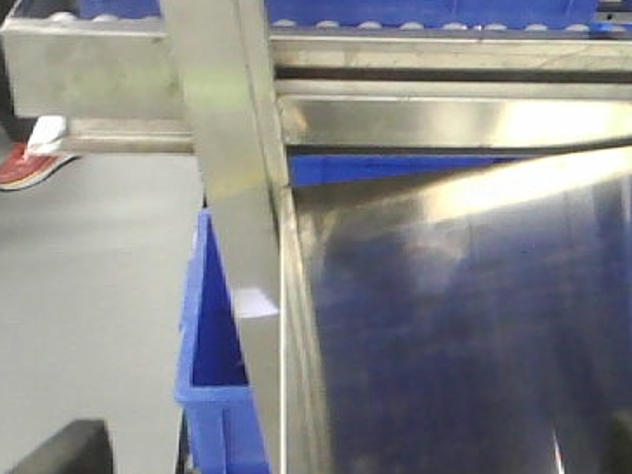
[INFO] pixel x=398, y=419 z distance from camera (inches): 17.9
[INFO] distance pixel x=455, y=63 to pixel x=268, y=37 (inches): 6.1
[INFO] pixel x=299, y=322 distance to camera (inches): 20.8
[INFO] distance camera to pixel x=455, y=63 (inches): 26.0
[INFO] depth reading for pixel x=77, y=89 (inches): 25.7
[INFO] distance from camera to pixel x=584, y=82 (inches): 26.5
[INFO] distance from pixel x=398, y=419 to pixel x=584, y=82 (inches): 13.9
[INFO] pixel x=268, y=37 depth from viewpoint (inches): 23.5
